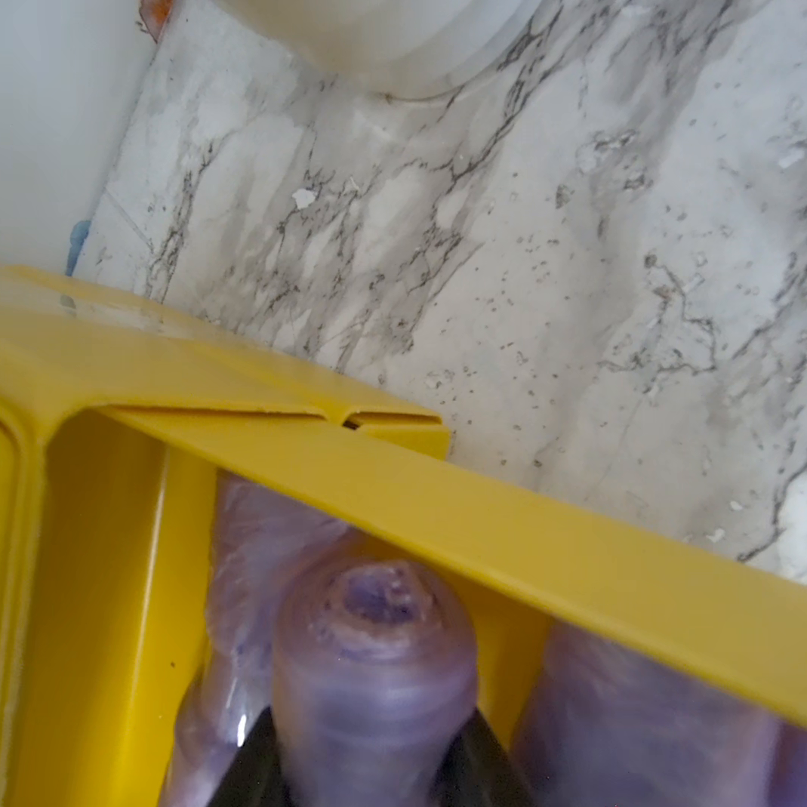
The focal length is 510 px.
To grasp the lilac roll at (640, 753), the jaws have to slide right.
